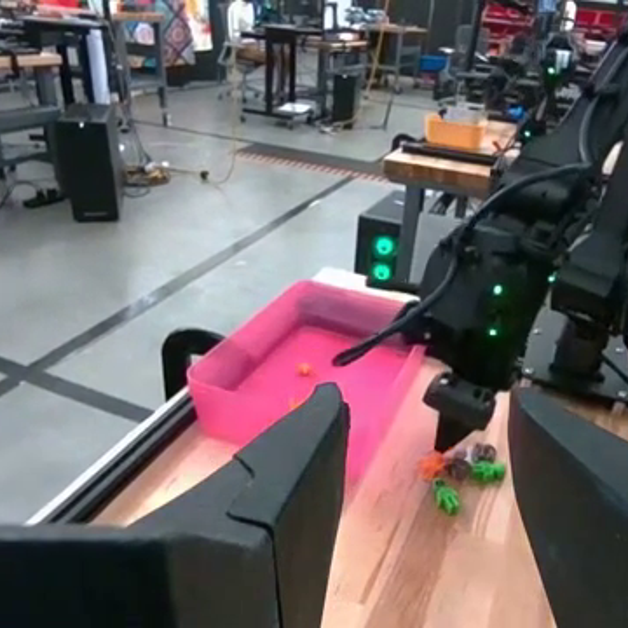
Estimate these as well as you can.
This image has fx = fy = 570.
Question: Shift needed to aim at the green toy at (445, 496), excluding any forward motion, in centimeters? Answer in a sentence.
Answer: Getting the TCP in line with the green toy at (445, 496) takes 4.5 centimetres to the right and 26.5 centimetres down.

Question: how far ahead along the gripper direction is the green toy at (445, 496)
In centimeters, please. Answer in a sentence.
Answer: The approach-axis offset between the TCP and the green toy at (445, 496) is 32.3 centimetres.

